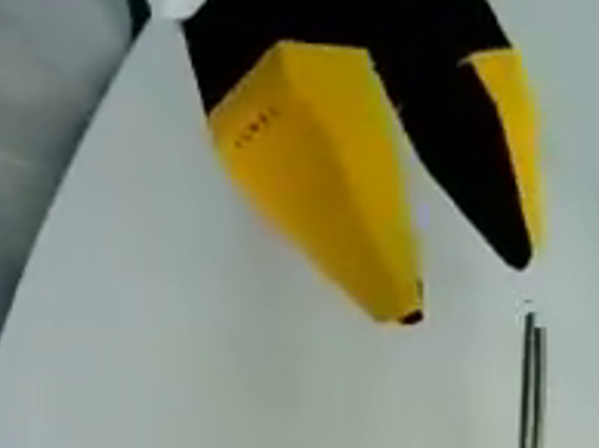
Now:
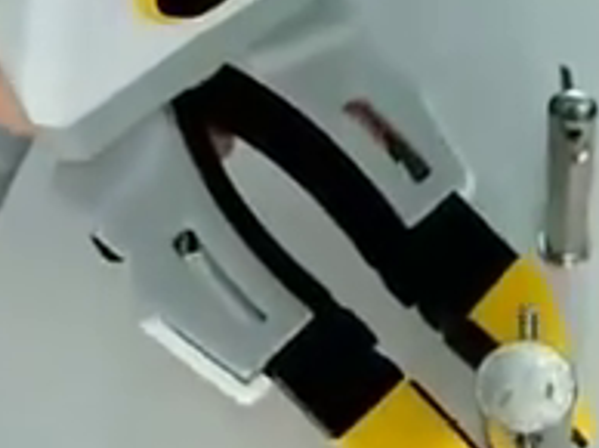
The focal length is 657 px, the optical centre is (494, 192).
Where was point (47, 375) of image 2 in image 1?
[156, 347]
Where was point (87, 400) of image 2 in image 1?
[212, 377]
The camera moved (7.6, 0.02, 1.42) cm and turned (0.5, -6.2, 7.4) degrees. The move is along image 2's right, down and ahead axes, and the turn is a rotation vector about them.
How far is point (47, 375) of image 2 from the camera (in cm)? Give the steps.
Match in image 1: (156, 347)
Lens distortion: too large to triangulate
Depth by eye ≈ 18.6 cm
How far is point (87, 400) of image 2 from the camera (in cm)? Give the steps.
Match in image 1: (212, 377)
Lens distortion: too large to triangulate
Depth by eye ≈ 18.1 cm
